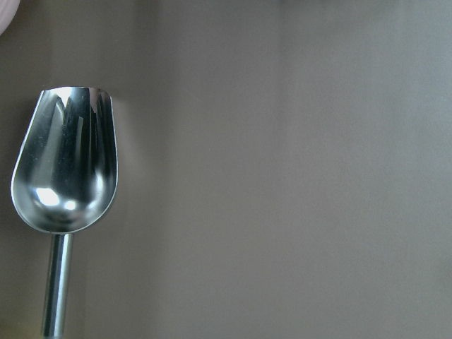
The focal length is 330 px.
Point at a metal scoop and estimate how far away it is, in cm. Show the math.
Location: (67, 169)
Edges: (11, 195), (95, 221)
Span in the image = √((95 - 11)² + (221 - 195)²) = 88 px
Real span ≈ 7.9 cm
Depth = focal length × real span / span in the image = 330 × 7.9 / 88 = 29.6 cm
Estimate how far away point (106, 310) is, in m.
0.350
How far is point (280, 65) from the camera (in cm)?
34.7
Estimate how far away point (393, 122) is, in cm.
35.2
